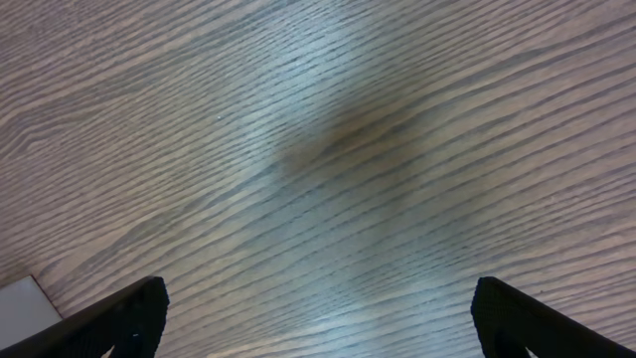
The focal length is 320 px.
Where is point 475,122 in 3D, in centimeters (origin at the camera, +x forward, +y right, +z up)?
(19.7, 9.9, 3.4)

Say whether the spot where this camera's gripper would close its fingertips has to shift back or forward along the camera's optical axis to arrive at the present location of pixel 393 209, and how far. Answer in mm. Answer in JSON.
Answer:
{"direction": "forward", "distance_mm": 120}

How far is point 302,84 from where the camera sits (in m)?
0.199

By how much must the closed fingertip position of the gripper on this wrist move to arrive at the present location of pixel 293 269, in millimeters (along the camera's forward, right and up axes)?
(137, -15, -31)

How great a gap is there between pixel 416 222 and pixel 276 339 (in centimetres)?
14.0

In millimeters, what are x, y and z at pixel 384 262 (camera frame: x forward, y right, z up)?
(225, 48, -59)

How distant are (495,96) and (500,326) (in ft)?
0.507

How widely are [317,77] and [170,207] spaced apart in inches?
5.35

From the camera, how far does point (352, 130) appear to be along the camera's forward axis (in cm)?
20.4

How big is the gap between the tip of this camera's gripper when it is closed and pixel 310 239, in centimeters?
13.1

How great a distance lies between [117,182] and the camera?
226 millimetres

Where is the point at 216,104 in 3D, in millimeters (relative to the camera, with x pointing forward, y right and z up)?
(207, -64, 47)

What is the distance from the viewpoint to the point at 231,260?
23.4 cm

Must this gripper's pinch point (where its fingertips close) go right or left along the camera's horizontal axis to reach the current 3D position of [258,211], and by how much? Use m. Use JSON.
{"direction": "left", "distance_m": 0.039}

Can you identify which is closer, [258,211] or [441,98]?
[441,98]

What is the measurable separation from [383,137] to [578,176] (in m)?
0.125

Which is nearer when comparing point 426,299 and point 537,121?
point 537,121

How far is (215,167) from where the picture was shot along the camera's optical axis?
0.713ft

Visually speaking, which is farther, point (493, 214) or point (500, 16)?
point (493, 214)

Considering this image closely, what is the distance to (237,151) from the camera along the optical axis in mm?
213

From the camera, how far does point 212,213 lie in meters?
0.226

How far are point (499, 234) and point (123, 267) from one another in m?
0.271

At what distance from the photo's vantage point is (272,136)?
20.9 cm

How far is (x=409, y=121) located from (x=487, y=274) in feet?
0.395

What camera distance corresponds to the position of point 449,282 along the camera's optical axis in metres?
0.225
